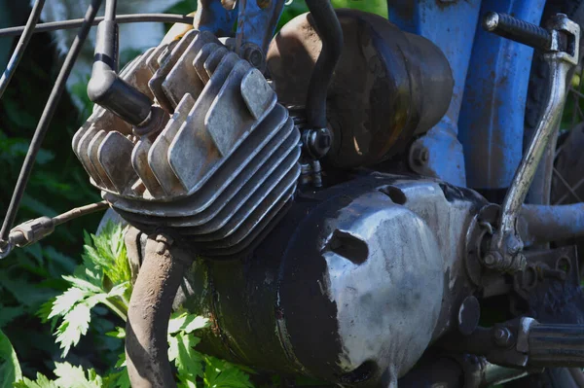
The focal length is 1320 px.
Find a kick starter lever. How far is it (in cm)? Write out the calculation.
Position in the image: (545, 130)
Endpoints: (506, 270), (555, 16)
Size in pixels = √((555 - 506)² + (270 - 16)²) = 259 px
Real size ≈ 19.9 cm
Depth = focal length · real size / size in pixels = 1320 · 19.9 / 259 = 101.4 cm
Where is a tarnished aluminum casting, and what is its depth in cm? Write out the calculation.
Position in the image: (196, 147)
Endpoints: (122, 75), (279, 209)
Size in pixels = √((279 - 122)² + (209 - 75)²) = 206 px
Real size ≈ 13.2 cm
Depth = focal length · real size / size in pixels = 1320 · 13.2 / 206 = 84.6 cm
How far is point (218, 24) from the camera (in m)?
0.933
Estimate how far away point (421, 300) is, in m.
0.915
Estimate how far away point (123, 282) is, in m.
0.954
